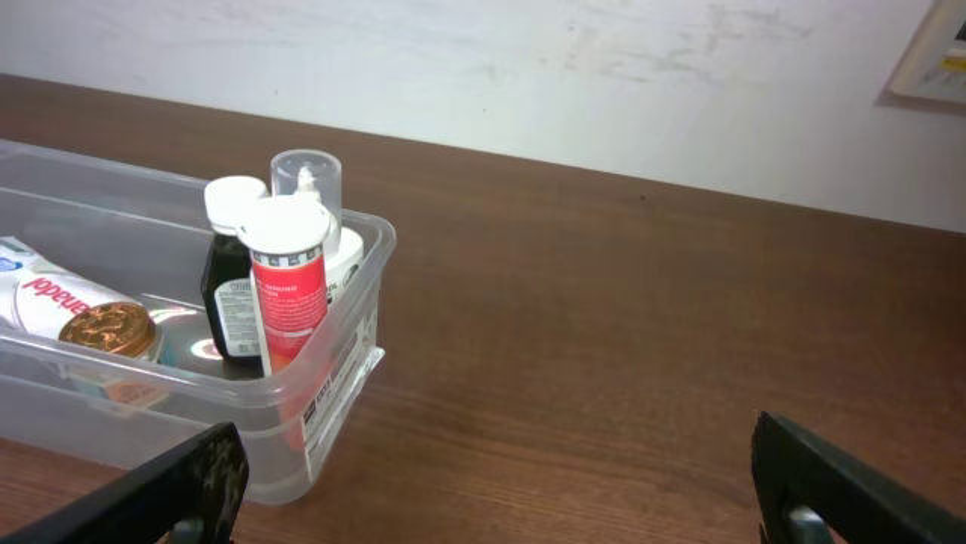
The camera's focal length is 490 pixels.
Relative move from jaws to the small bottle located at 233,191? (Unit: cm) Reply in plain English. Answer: Estimate: 12.6 centimetres to the left, 0.5 centimetres up and 17.0 centimetres forward.
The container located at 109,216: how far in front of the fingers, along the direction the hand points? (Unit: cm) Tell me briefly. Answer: 22.0 centimetres in the pointing direction.
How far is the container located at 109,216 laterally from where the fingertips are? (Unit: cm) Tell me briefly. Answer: 23.6 centimetres to the left, more or less.
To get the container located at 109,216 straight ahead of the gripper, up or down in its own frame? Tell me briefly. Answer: The gripper should go down.
